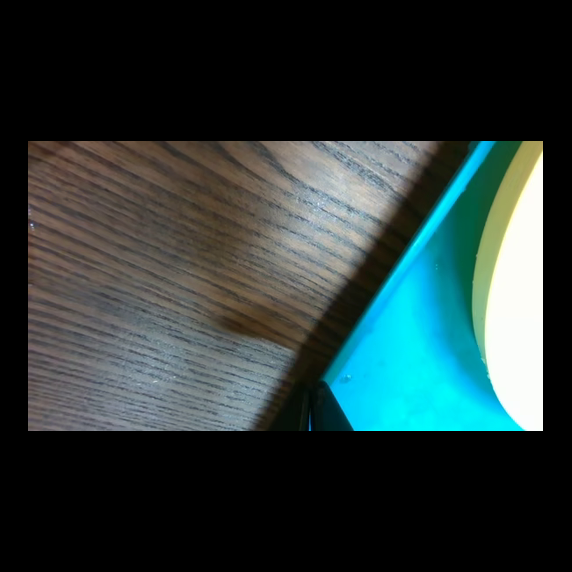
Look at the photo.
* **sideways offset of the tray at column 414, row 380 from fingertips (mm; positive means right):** +44
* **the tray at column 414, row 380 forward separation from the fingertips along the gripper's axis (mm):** 20
